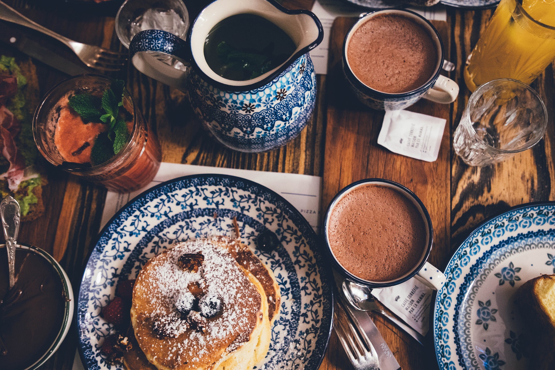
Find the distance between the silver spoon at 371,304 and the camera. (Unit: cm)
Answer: About 42.4 cm.
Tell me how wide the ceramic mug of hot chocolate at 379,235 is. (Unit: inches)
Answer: About 3.8 in, judging by the image.
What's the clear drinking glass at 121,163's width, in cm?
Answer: Maybe 8.8 cm.
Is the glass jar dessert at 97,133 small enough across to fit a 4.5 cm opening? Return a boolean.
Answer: False
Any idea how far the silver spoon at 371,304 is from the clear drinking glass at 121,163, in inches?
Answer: I'd say 10.3 in.
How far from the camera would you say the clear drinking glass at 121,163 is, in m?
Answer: The camera is 0.407 m from the clear drinking glass at 121,163.
